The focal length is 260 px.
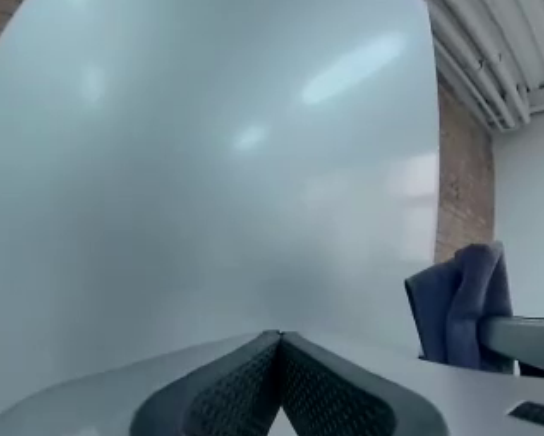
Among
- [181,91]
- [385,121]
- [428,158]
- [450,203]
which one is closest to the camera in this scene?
[181,91]

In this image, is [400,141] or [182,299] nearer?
[182,299]

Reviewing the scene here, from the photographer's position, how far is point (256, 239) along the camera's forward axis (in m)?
0.194

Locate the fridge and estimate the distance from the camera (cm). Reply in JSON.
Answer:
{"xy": [201, 148], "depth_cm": 17.2}

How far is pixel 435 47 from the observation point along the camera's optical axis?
1.463m

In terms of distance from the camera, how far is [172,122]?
0.161 meters

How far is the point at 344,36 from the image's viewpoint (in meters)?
0.250

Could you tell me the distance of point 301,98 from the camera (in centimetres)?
21.7

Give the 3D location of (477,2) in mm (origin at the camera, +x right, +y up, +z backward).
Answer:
(1531, 1589, -1253)

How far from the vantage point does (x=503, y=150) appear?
2211 millimetres

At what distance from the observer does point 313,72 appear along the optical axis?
22.4 cm

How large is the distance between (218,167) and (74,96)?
4.15 inches

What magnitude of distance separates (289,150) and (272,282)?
10.8 centimetres

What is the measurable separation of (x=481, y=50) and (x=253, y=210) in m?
2.330

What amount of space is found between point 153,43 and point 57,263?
6.17 inches

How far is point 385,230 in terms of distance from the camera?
0.908ft

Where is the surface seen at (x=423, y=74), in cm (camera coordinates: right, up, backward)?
(24.5, 23.2, -35.2)

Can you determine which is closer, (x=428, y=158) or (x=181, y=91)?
(x=181, y=91)
